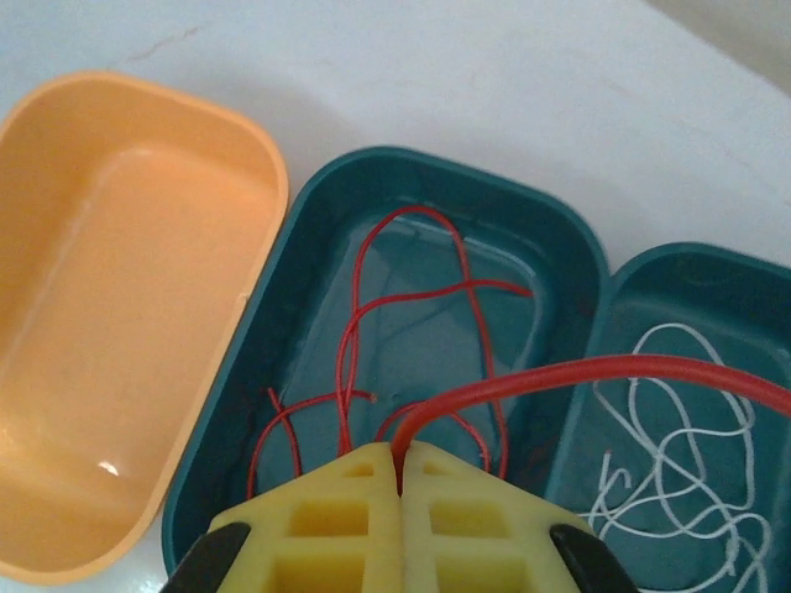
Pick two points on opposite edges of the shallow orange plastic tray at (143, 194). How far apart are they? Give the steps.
Real span ≈ 22.6 cm
Edge pixels: (143, 83), (143, 530)
Span in the image = 530 - 83 = 447 px
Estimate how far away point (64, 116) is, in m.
0.274
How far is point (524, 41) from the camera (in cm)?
33.6
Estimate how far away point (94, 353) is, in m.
0.293
